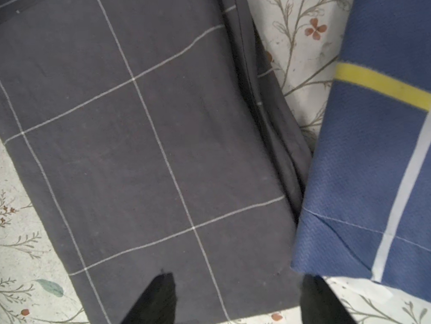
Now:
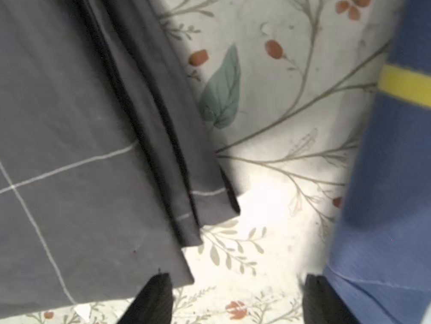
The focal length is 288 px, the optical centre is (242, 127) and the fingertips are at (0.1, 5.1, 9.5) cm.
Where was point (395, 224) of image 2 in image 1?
[348, 171]
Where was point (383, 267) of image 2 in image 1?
[342, 207]
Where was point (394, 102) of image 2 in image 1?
[341, 83]
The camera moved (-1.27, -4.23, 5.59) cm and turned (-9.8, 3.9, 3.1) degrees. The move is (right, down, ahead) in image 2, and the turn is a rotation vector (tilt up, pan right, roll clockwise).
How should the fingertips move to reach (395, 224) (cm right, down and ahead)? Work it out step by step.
Same point in image 1: (348, 171)
Lens distortion: small
With the camera's turn undone = (348, 171) rotated by (9.8, -3.9, -3.1) degrees = (326, 116)
Parallax in y = 116 - 224 = -108 px
Pixels from centre = 116 - 127 = -11 px
Depth = (focal length * move down - pixels from centre * move ahead) / parallax = (288 * (-4.23) - (-11) * 5.59) / (-108) = (-1218.24 - (-61.49)) / (-108) = -1156.75 / (-108) = 10.7 cm
Right of the camera ~ 5.7 cm
Down from the camera ~ 3.4 cm
From the fingertips = (right, down, depth) - fingertips = (5.7, 3.4, 10.7) - (0.1, 5.1, 9.5) = (5.6, -1.7, 1.2) cm
Between the fingers? no
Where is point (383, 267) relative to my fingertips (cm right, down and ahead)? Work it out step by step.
Same point in image 1: (342, 207)
Lens distortion: small
With the camera's turn undone = (342, 207) rotated by (9.8, -3.9, -3.1) degrees = (321, 150)
Parallax in y = 150 - 267 = -117 px
Pixels from centre = 150 - 127 = 23 px
Depth = (focal length * move down - pixels from centre * move ahead) / parallax = (288 * (-4.23) - 23 * 5.59) / (-117) = (-1218.24 - 128.57) / (-117) = -1346.81 / (-117) = 11.5 cm
Right of the camera ~ 5.7 cm
Down from the camera ~ 5.2 cm
From the fingertips = (right, down, depth) - fingertips = (5.7, 5.2, 11.5) - (0.1, 5.1, 9.5) = (5.6, 0.1, 2.0) cm
Between the fingers? no
